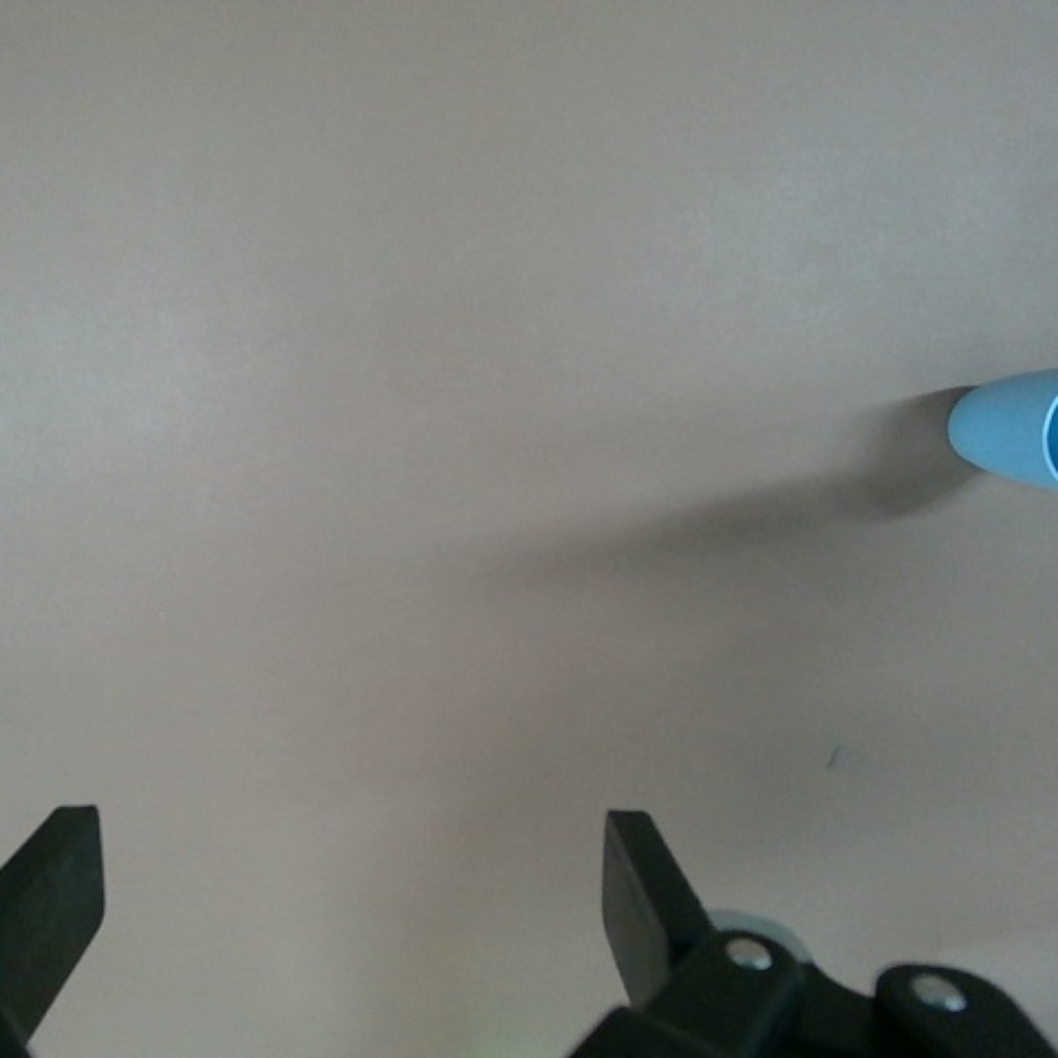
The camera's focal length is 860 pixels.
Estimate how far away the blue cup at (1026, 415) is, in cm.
52.4
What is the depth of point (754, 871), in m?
0.64
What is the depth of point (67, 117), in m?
0.53
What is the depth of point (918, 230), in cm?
55.7
